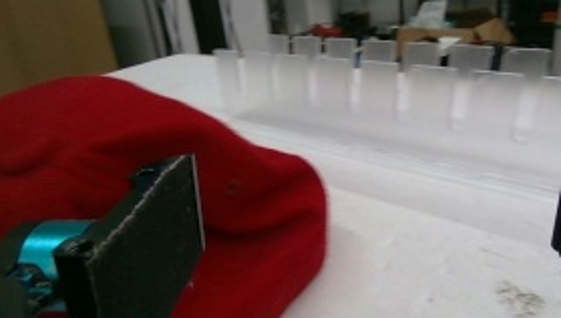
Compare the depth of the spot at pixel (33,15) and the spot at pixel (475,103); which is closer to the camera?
spot at pixel (475,103)
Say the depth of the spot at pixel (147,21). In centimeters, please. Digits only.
227.7
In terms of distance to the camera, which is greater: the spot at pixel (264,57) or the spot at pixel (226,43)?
spot at pixel (226,43)
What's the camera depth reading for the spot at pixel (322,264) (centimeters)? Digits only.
19.9
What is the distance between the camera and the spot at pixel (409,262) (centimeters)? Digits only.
20.1
